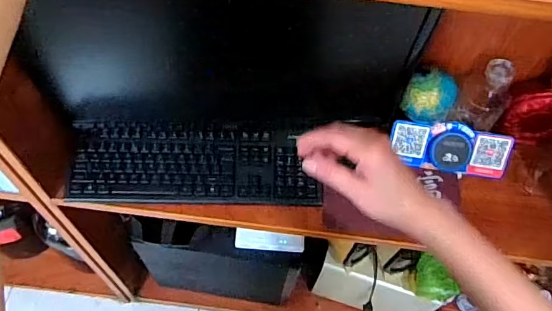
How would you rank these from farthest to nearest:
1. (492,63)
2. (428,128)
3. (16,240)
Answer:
1. (16,240)
2. (428,128)
3. (492,63)

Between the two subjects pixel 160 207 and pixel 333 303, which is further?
pixel 333 303

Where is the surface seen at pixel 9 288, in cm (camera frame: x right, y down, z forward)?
(-75.0, 37.5, 128.0)

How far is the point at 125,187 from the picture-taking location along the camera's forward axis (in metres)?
0.784

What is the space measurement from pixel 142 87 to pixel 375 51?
16.61 inches

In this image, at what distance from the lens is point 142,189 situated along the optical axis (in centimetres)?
78.5

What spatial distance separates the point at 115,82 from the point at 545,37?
2.423ft

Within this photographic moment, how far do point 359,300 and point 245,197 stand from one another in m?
0.682

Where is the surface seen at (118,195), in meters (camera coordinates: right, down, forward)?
(-0.270, 0.069, 0.784)

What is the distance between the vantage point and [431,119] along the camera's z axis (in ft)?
2.561

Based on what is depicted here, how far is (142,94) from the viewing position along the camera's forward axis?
0.826 m

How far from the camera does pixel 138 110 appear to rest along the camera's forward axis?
819 mm

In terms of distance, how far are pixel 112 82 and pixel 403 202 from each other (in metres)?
0.621

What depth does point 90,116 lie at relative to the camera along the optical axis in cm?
80.4

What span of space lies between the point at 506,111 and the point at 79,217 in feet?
3.481

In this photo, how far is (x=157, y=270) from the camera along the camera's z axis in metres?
1.223

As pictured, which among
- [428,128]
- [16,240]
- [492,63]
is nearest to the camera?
[492,63]

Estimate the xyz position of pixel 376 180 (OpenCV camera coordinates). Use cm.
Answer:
(8.4, 2.1, 37.9)

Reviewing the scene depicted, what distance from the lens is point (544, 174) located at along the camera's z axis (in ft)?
2.697

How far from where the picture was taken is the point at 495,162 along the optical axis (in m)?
0.830

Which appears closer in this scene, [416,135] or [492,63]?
[492,63]

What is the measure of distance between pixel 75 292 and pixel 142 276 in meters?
0.198

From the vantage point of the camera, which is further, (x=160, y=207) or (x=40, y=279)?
(x=40, y=279)
